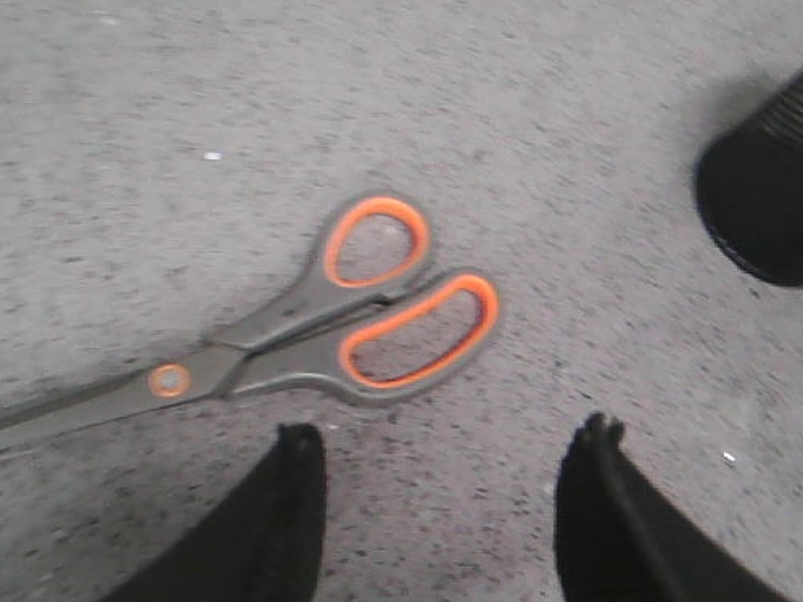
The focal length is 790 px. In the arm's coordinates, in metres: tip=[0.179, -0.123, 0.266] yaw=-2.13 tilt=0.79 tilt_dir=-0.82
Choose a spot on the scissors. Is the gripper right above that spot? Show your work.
Scissors: pixel (296, 342)
Where the gripper would land: (303, 541)
Gap right in the picture ≈ -0.009 m
Gap up in the picture ≈ 0.064 m
Picture right, in the arm's axes = (cos(yaw), sin(yaw)) = (cos(-2.13), sin(-2.13)) = (-0.531, -0.848)
Picture up, in the arm's axes = (-sin(yaw), cos(yaw)) = (0.848, -0.531)
Move = gap right · picture right + gap up · picture up = -0.009 · (-0.531, -0.848) + 0.064 · (0.848, -0.531) = (0.059, -0.026) m
New position = tip + move = (0.179, -0.123) + (0.059, -0.026) = (0.238, -0.149) m
Length of the move = √(0.059² + (-0.026)²) = 0.064 m
Lined up (within 0.02 m)? 0.064 ≥ 0.02, so no
